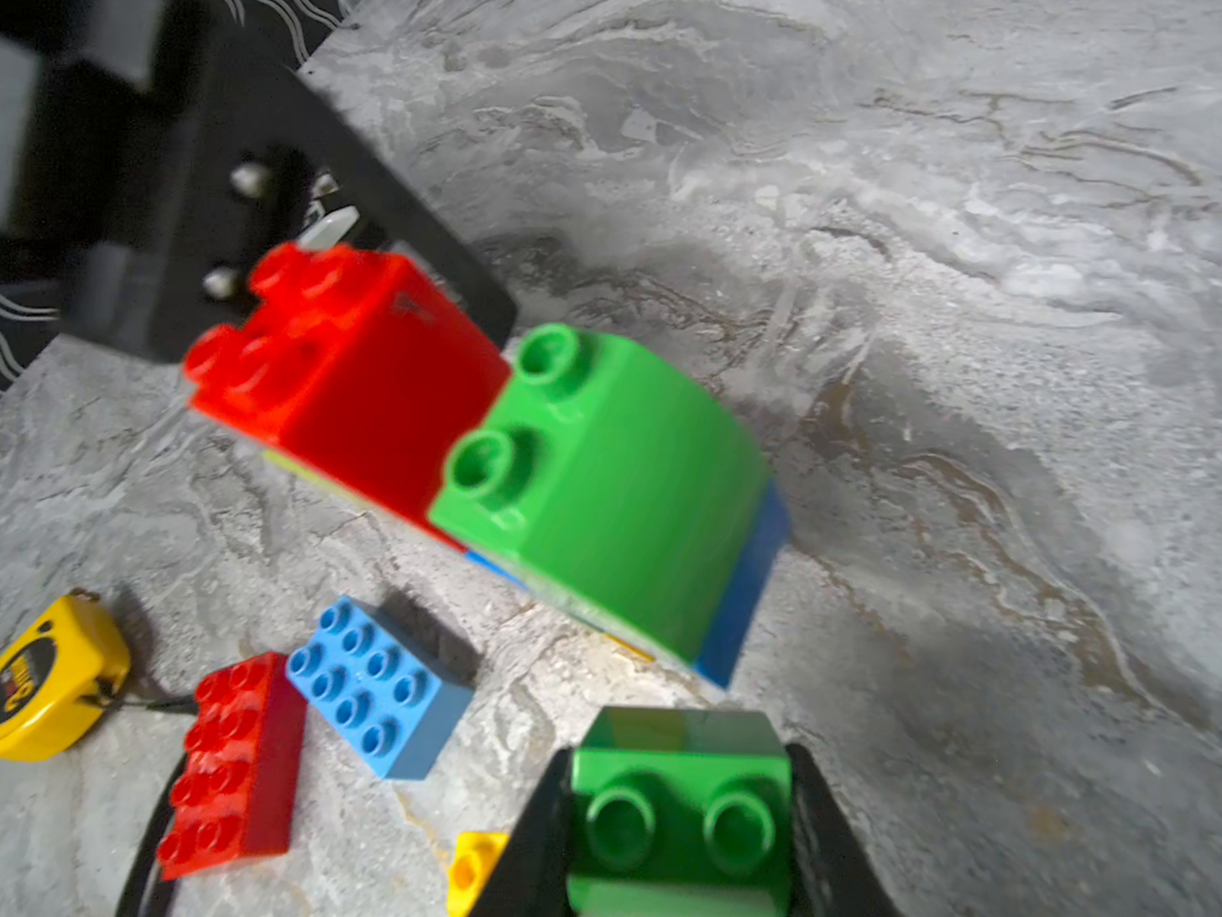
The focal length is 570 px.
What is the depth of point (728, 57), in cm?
33.0
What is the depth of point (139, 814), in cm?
22.5
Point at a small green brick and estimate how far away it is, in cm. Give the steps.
Location: (680, 779)
Endpoints: (576, 815), (789, 820)
Apparent size = sqrt((789 - 576)**2 + (820 - 815)**2) = 213 px
Physical size ~ 3.0 cm
Depth = focal length * physical size / apparent size = 570 * 3.0 / 213 = 8.0 cm
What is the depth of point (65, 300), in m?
0.11
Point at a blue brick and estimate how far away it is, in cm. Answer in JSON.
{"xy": [383, 689], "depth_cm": 19.2}
